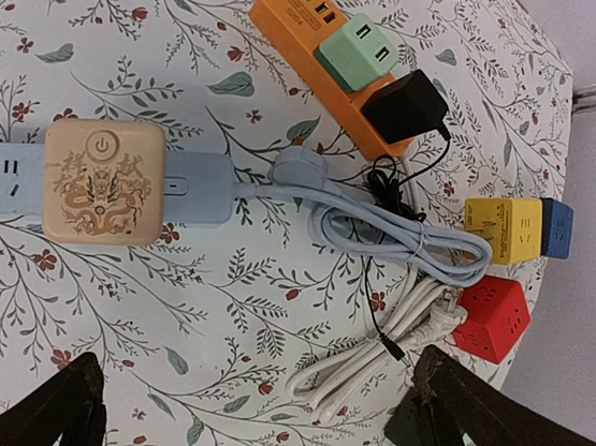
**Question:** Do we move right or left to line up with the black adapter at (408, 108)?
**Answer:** right

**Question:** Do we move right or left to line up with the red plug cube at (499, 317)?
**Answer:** right

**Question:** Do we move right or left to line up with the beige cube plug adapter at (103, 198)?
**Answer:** left

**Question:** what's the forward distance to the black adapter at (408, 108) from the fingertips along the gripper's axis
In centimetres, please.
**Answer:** around 15.1 centimetres

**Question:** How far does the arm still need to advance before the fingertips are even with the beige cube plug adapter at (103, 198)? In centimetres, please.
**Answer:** around 7.2 centimetres

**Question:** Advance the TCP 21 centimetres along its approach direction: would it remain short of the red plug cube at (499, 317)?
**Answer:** no

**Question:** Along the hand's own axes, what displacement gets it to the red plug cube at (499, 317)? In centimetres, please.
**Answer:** 21.4 centimetres right, 12.4 centimetres down, 12.1 centimetres forward

